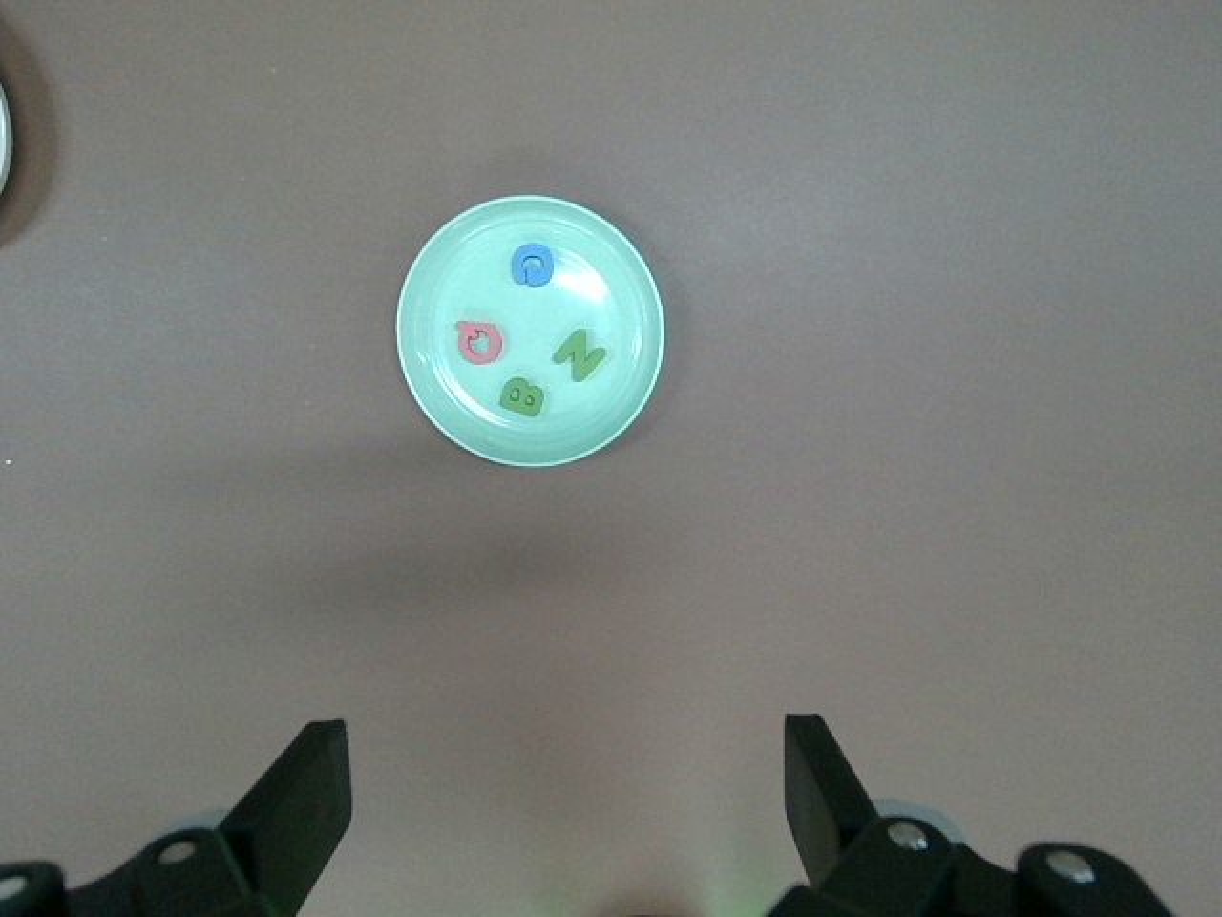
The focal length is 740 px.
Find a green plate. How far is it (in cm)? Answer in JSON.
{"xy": [430, 390], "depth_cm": 56.1}
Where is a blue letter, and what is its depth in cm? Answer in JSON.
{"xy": [533, 264], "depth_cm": 55.5}
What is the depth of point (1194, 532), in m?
0.59
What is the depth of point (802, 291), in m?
0.56
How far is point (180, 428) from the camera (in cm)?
58.9
